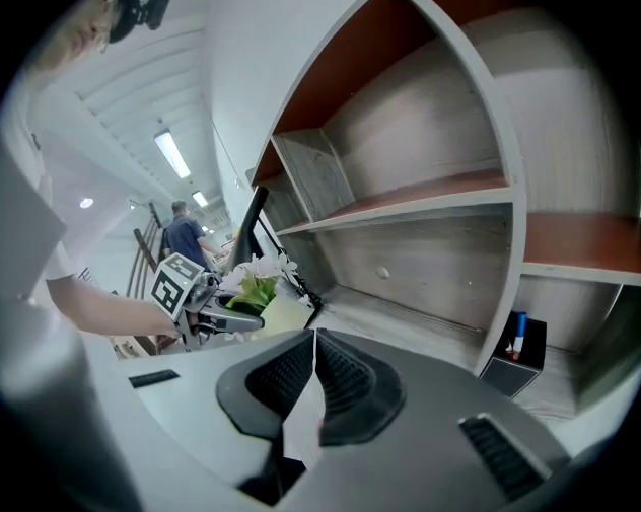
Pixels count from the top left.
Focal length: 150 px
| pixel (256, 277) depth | 288 mm |
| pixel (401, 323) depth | 380 mm |
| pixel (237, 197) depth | 1745 mm |
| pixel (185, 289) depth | 178 mm |
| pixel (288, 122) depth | 235 mm |
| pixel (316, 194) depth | 314 mm |
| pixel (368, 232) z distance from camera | 400 mm |
